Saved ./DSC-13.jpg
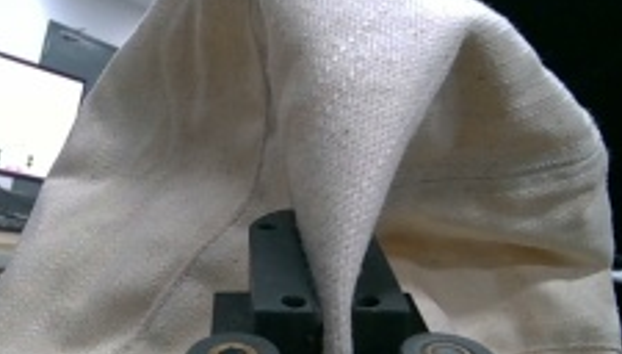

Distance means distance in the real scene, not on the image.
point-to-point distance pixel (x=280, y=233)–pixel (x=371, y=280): 2.6 cm
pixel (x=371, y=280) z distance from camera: 9.1 cm
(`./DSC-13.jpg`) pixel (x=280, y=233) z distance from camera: 11.2 cm
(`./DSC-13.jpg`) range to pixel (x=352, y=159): 9.8 cm
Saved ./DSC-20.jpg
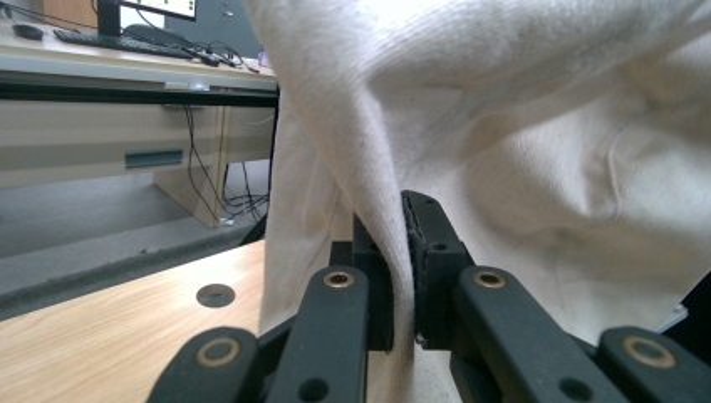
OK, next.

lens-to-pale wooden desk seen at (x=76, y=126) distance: 120.4 cm
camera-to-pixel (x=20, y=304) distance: 114.3 cm
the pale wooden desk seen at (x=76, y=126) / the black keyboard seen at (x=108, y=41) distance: 40.9 cm
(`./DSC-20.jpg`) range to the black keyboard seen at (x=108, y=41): 138.5 cm
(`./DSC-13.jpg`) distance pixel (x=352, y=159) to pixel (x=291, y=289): 2.4 cm
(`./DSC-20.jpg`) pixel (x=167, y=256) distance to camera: 151.7 cm
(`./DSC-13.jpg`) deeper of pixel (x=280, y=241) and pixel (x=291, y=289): pixel (x=280, y=241)
